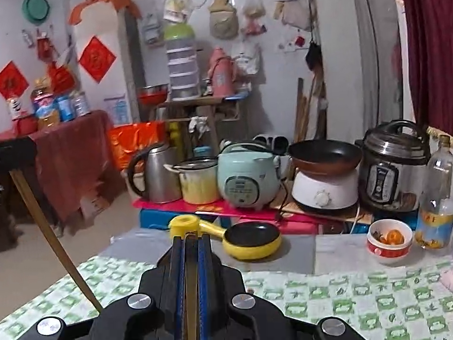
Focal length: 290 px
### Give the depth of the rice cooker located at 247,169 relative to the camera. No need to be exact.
91 cm

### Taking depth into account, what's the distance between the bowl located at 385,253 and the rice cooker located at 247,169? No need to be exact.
50 cm

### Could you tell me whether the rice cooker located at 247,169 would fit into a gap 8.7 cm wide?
No

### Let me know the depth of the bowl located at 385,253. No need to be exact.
53 cm

